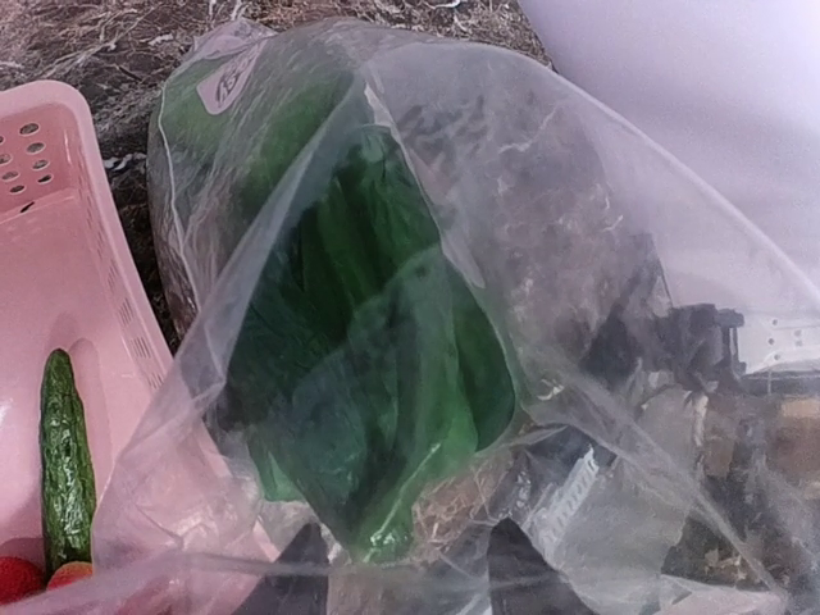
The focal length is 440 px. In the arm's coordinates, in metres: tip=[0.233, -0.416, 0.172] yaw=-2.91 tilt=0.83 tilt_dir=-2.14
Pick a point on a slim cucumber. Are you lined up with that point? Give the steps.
Slim cucumber: pixel (69, 493)
Going straight down, the gripper lands at: (229, 442)
Error right in the picture ≈ -0.084 m
Error up in the picture ≈ -0.017 m
Picture right, in the arm's axes = (cos(yaw), sin(yaw)) = (cos(-2.91), sin(-2.91)) = (-0.973, -0.230)
Picture up, in the arm's axes = (-sin(yaw), cos(yaw)) = (0.230, -0.973)
Move = error right × picture right + error up × picture up = -0.084 × (-0.973, -0.230) + (-0.017) × (0.230, -0.973) = (0.078, 0.036) m
Goal = tip + move = (0.233, -0.416) + (0.078, 0.036) = (0.311, -0.380) m
Distance to move = √(0.078² + 0.036²) = 0.086 m
Lined up (within 0.02 m)? 0.086 ≥ 0.02, so no
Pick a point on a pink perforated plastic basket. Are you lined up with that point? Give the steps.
Pink perforated plastic basket: pixel (72, 295)
Going straight down, the gripper lands at: (229, 442)
Error right in the picture ≈ -0.084 m
Error up in the picture ≈ 0.072 m
Picture right, in the arm's axes = (cos(yaw), sin(yaw)) = (cos(-2.91), sin(-2.91)) = (-0.973, -0.230)
Picture up, in the arm's axes = (-sin(yaw), cos(yaw)) = (0.230, -0.973)
Move = error right × picture right + error up × picture up = -0.084 × (-0.973, -0.230) + 0.072 × (0.230, -0.973) = (0.098, -0.051) m
Goal = tip + move = (0.233, -0.416) + (0.098, -0.051) = (0.331, -0.467) m
Distance to move = √(0.098² + (-0.051)²) = 0.110 m
Lined up (within 0.02 m)? 0.110 ≥ 0.02, so no
